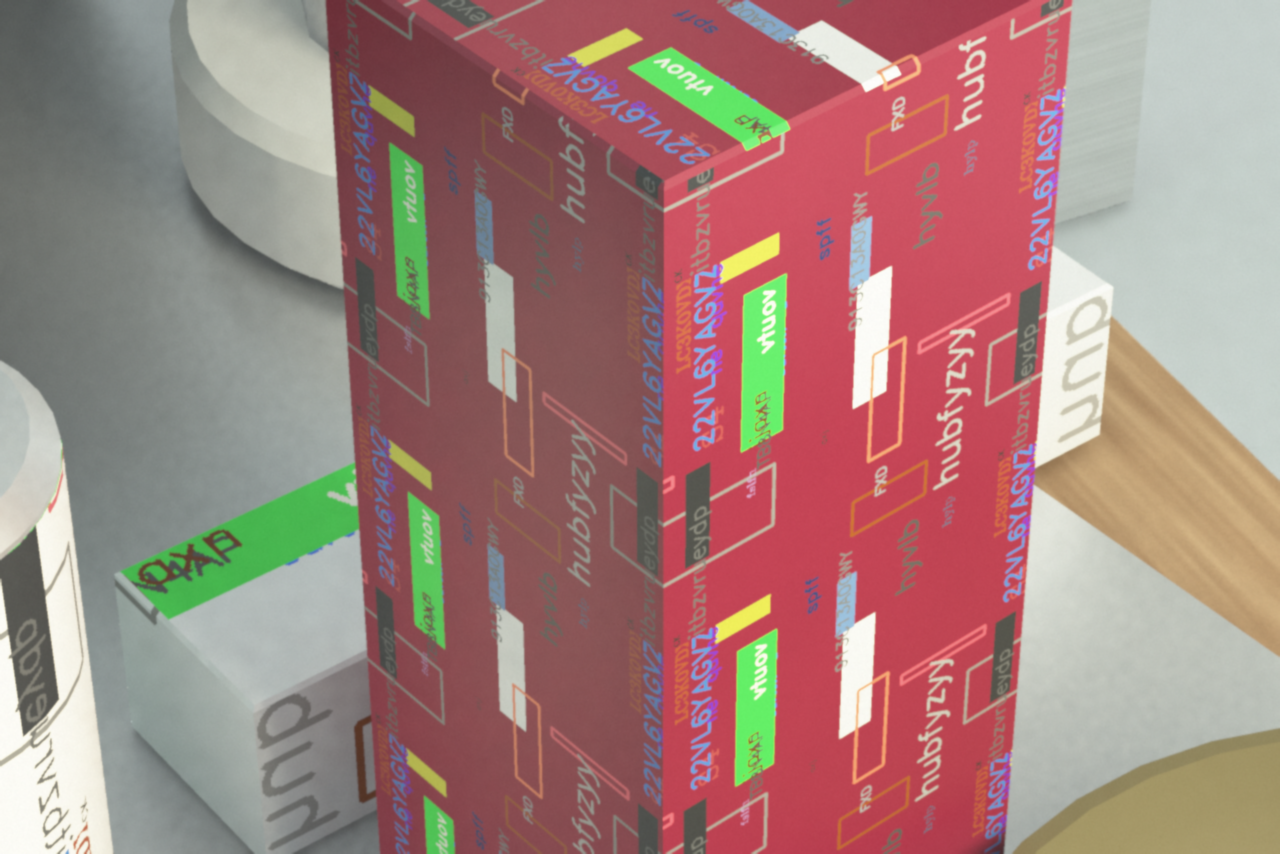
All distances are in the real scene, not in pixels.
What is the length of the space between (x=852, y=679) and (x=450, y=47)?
0.12 m

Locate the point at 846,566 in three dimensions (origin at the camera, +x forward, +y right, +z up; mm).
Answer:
(534, 29, -20)

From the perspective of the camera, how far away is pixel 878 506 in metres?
0.53

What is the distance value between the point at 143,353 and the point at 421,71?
27.1 cm

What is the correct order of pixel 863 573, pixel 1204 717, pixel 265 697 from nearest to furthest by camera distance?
1. pixel 863 573
2. pixel 265 697
3. pixel 1204 717

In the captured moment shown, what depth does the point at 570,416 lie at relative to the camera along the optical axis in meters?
0.51

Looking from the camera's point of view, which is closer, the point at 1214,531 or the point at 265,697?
the point at 265,697

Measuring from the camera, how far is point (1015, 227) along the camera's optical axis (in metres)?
0.52

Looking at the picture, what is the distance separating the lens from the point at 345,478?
0.67 meters

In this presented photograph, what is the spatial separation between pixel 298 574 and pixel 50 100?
0.21 metres

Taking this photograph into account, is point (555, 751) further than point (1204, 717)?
No

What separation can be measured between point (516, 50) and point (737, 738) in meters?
0.11

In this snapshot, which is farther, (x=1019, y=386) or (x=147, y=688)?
(x=147, y=688)

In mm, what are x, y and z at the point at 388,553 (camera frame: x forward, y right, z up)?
(567, -37, -19)

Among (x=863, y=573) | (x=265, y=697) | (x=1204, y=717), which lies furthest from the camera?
(x=1204, y=717)

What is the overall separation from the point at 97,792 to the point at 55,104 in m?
0.28

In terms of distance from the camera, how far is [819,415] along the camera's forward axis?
512 millimetres

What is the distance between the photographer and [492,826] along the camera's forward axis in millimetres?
578

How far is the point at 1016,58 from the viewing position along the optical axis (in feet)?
1.65

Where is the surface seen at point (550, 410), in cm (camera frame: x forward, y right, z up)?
(51.2, -1.2, 0.2)

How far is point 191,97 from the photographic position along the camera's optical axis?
0.78m

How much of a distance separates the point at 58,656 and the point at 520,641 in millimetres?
68

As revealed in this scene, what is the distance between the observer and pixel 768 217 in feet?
1.59
